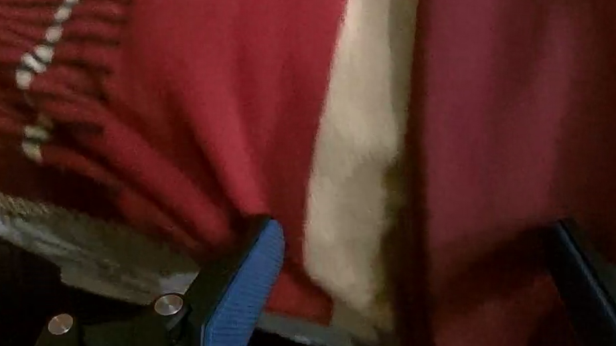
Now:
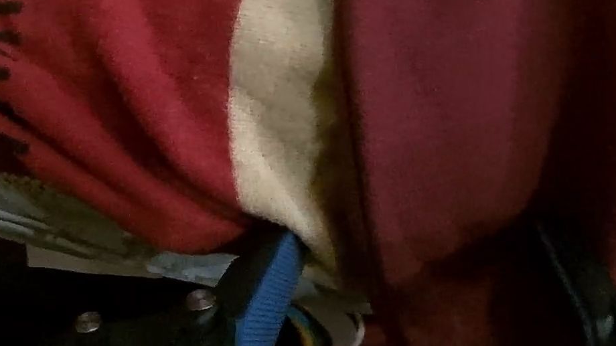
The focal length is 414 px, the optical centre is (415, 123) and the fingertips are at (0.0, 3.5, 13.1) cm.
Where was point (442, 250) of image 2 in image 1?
[482, 294]
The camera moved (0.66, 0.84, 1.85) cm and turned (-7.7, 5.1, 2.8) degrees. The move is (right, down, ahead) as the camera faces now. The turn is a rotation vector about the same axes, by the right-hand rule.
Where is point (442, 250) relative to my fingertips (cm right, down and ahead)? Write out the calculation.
Same point in image 1: (482, 294)
Lens distortion: too large to triangulate
Depth ≈ 10.5 cm
Right of the camera = (x - centre x) · depth / focal length = (442 - 415) · 10.5 / 414 = 0.7 cm
Down from the camera = (y - centre y) · depth / focal length = (250 - 123) · 10.5 / 414 = 3.2 cm
From the fingertips = (right, down, depth) - fingertips = (0.7, 3.2, 10.5) - (0.0, 3.5, 13.1) = (0.7, -0.3, -2.6) cm
Would closing now pinch that exact spot? yes
